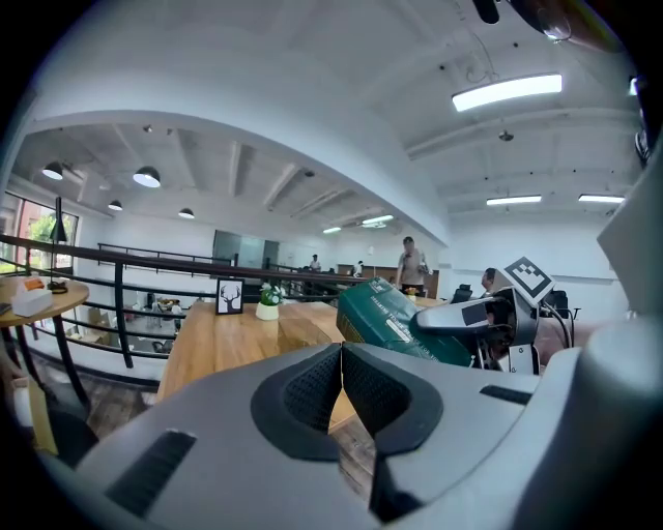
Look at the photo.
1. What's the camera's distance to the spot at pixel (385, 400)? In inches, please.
About 2.4 inches.
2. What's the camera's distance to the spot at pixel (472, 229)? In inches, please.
About 143.0 inches.
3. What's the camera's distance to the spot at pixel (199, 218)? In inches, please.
About 169.9 inches.
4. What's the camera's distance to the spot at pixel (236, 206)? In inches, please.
About 199.1 inches.
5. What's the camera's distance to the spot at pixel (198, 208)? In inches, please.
About 166.8 inches.
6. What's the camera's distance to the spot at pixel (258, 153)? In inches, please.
About 123.4 inches.
